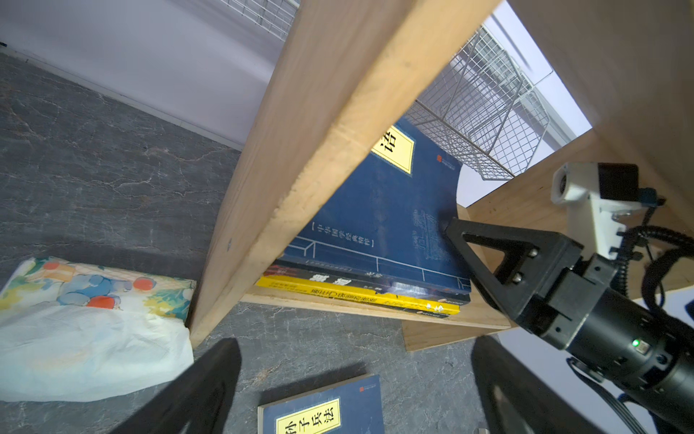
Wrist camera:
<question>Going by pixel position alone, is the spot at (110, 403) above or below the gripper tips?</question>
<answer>below</answer>
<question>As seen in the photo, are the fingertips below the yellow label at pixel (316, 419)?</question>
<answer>no</answer>
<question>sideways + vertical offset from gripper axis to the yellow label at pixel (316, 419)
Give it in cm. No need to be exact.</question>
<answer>4 to the left and 29 down</answer>
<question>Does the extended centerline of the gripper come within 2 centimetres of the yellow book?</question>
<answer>no</answer>
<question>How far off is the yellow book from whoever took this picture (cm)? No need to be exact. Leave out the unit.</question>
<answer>16</answer>
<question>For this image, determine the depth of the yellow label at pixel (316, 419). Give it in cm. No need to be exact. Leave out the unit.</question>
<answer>33</answer>
